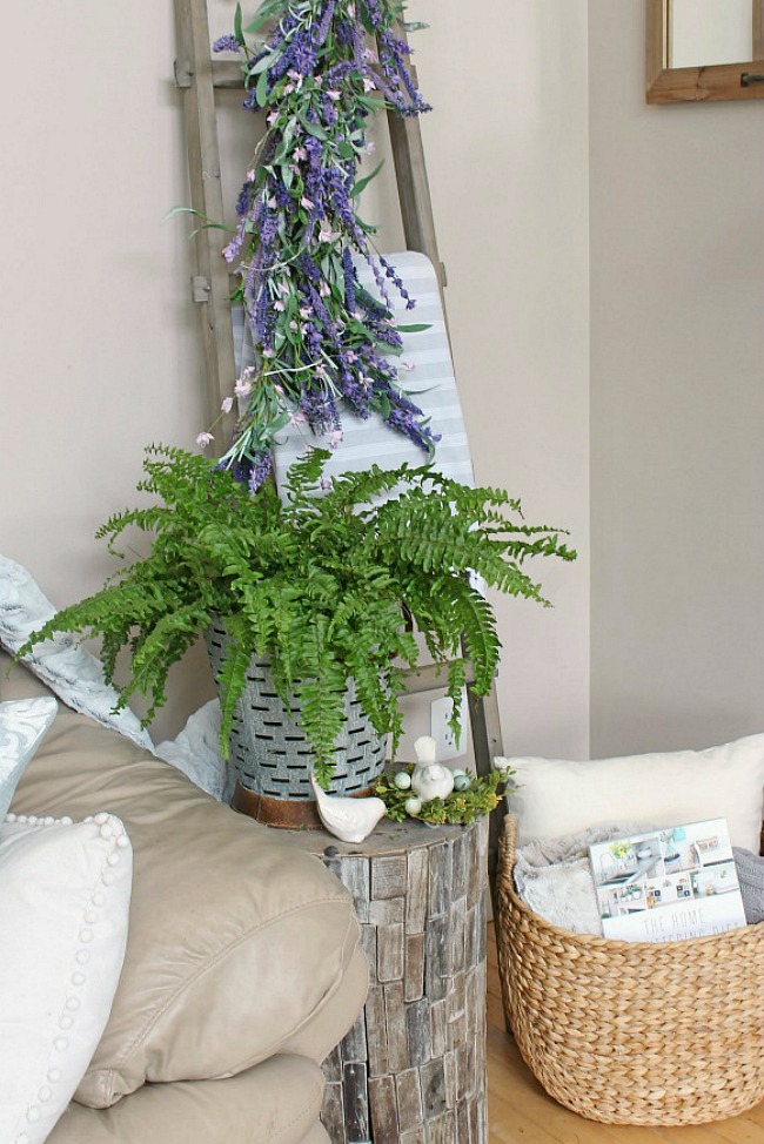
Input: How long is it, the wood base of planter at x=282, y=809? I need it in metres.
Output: 0.21 meters end to end.
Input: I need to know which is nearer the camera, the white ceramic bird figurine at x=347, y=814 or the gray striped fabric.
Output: The white ceramic bird figurine is the nearer one.
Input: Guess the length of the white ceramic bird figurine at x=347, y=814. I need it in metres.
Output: 0.09 meters.
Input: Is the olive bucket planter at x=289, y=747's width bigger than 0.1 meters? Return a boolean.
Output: true
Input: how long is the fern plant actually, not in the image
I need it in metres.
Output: Approximately 0.76 meters.
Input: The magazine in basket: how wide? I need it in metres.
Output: Just about 0.22 meters.
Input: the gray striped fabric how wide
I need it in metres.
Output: My estimate is 0.37 meters.
